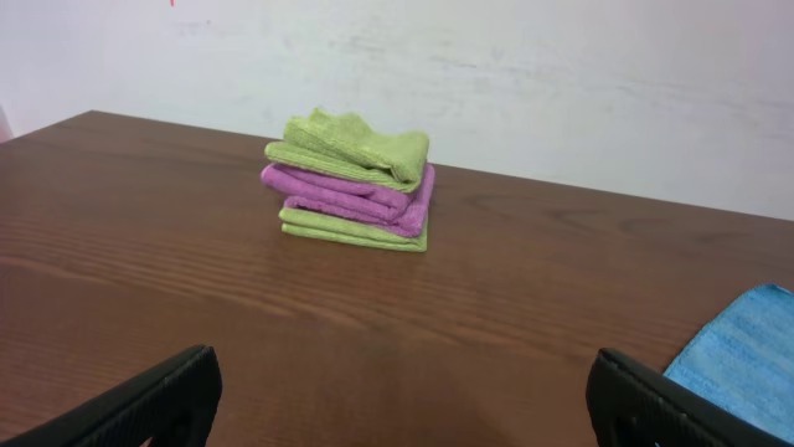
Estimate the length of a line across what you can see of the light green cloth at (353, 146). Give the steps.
Actual size: about 14.1 cm
Edge pixels: (285, 130), (423, 164)
Size in the image = sqrt((423 - 285)^2 + (164 - 130)^2) = 142 px
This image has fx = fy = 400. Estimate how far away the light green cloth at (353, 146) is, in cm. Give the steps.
Depth = focal length * actual size / size in the image = 400 * 14.1 / 142 = 39.7 cm
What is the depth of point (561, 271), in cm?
42.5
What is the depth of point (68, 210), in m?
0.41
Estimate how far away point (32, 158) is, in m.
0.50
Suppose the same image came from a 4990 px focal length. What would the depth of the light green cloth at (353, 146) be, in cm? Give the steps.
Depth = focal length * actual size / size in the image = 4990 * 14.1 / 142 = 495.5 cm
